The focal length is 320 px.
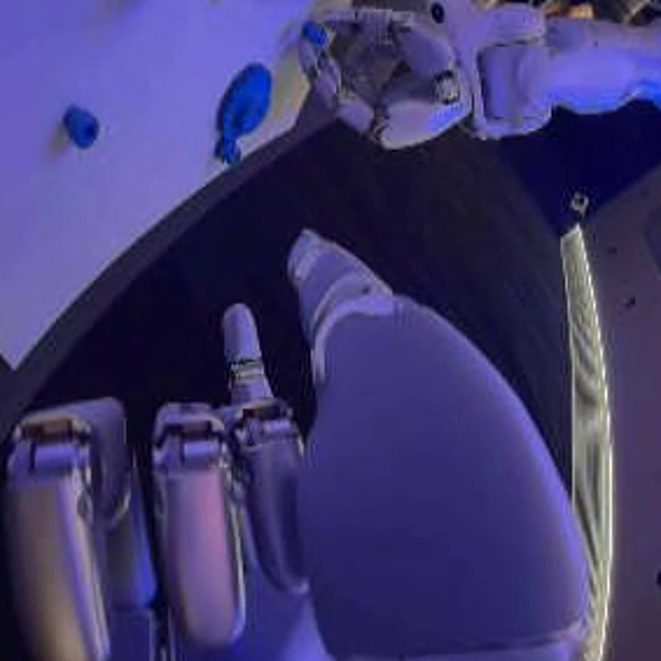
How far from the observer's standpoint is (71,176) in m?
0.133

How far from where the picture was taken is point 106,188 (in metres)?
0.168

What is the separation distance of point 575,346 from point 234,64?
9.800 ft

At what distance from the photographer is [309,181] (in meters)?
0.515

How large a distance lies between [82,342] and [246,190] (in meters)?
0.260

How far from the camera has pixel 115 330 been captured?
0.267 m

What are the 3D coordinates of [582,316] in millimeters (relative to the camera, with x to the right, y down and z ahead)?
(2249, -157, 2263)

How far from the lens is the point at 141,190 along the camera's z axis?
8.10 inches

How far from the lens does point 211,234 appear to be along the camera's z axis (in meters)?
0.361

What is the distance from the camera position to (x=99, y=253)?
0.646ft

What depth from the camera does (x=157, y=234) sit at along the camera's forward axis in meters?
0.287

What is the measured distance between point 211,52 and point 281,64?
10.3cm

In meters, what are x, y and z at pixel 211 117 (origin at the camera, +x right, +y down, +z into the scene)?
(-0.097, -0.143, 0.228)

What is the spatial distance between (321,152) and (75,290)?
0.464 m

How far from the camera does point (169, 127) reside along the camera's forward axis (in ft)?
0.625

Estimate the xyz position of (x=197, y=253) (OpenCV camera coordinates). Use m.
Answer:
(-0.155, -0.074, 0.343)

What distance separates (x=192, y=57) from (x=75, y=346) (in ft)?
0.750

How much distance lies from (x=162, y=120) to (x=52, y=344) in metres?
0.178
